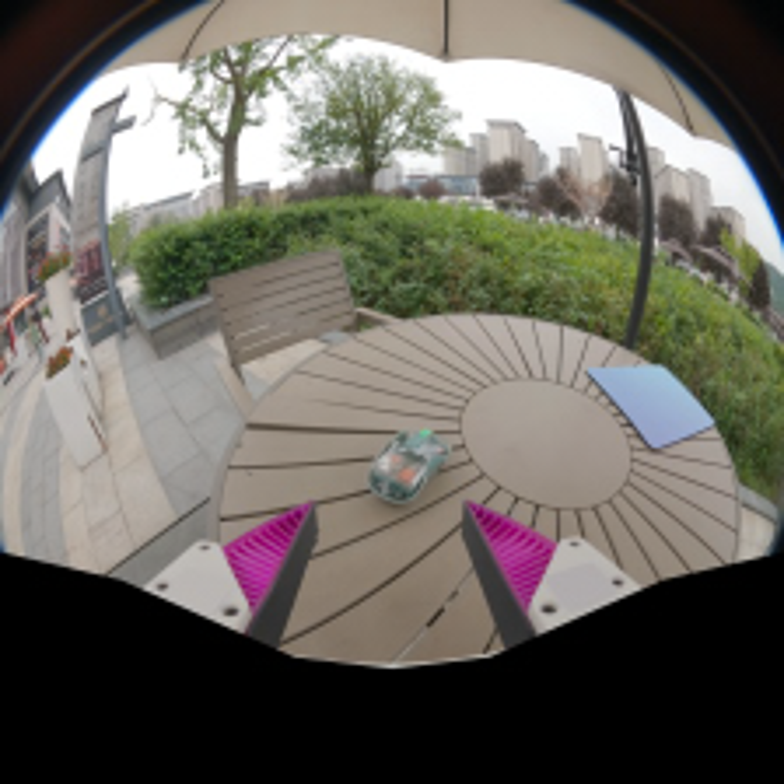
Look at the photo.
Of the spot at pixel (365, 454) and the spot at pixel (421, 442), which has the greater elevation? the spot at pixel (421, 442)
